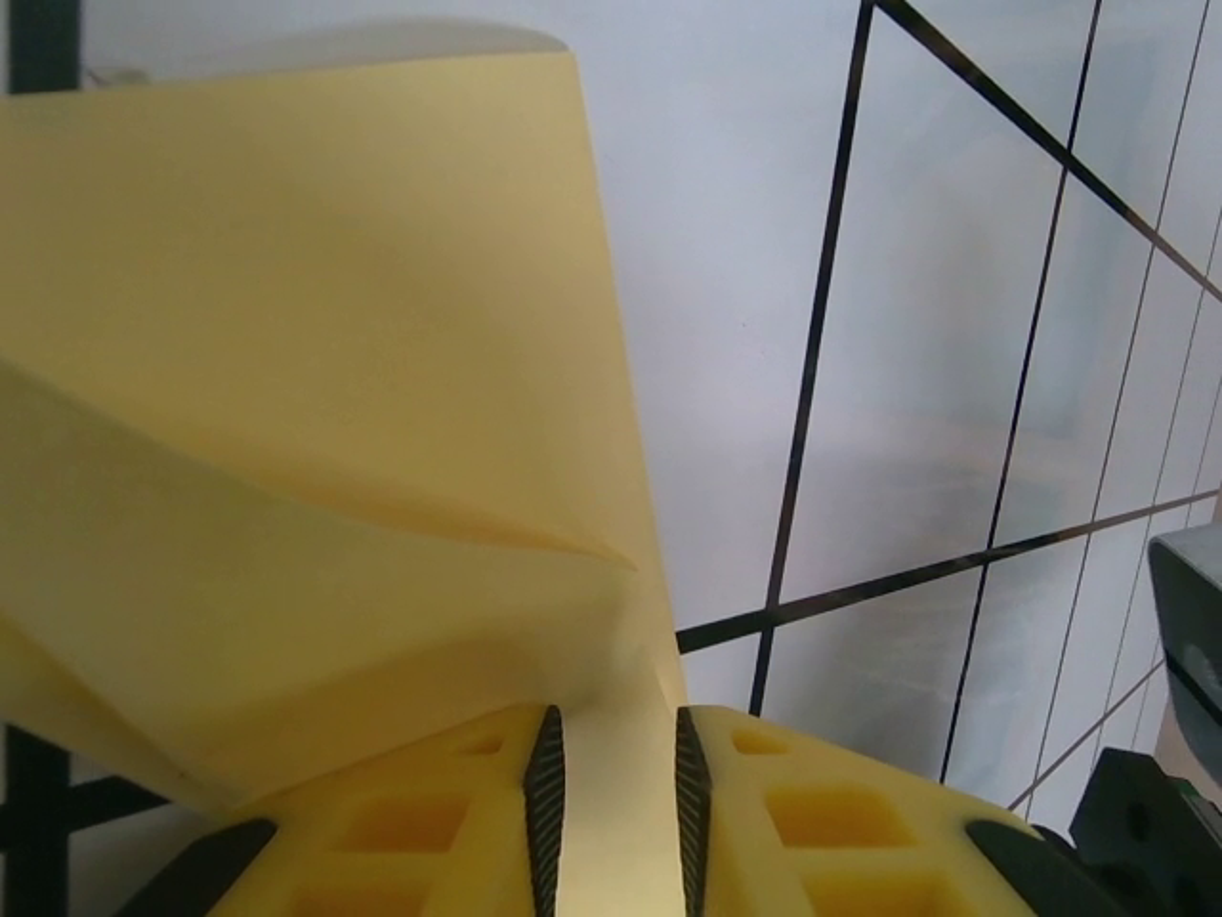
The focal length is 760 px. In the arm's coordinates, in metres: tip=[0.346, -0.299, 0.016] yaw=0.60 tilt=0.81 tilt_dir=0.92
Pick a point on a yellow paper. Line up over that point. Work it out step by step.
Yellow paper: pixel (325, 491)
Where the gripper would land: (592, 722)
Gap right in the image ≈ -0.032 m
Gap up in the image ≈ 0.036 m
Image right, in the arm's axes = (cos(yaw), sin(yaw)) = (cos(0.60), sin(0.60)) = (0.825, 0.565)
Image up, in the arm's axes = (-sin(yaw), cos(yaw)) = (-0.565, 0.825)
Move = gap right × image right + gap up × image up = -0.032 × (0.825, 0.565) + 0.036 × (-0.565, 0.825) = (-0.047, 0.012) m
Target = tip + move = (0.346, -0.299) + (-0.047, 0.012) = (0.299, -0.287) m
Length of the move = √((-0.047)² + 0.012²) = 0.049 m
Lined up before the move (within 0.02 m)? 0.049 ≥ 0.02, so no
